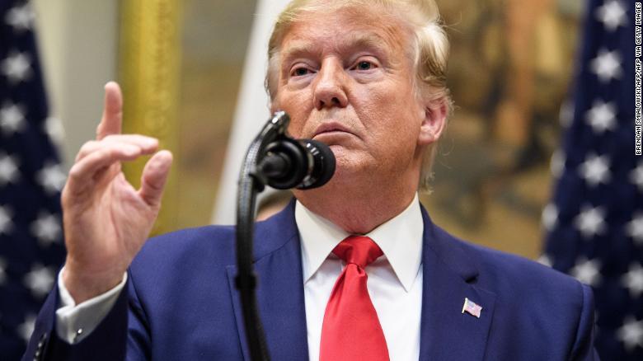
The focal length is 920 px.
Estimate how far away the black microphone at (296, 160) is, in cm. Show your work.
Opposite edges: (256, 165), (336, 165)
True size across the line of sight ≈ 17.9 cm
Size in pixels = 336 - 256 = 80 px
Distance from the camera = focal length × true size / size in pixels = 920 × 17.9 / 80 = 205.8 cm
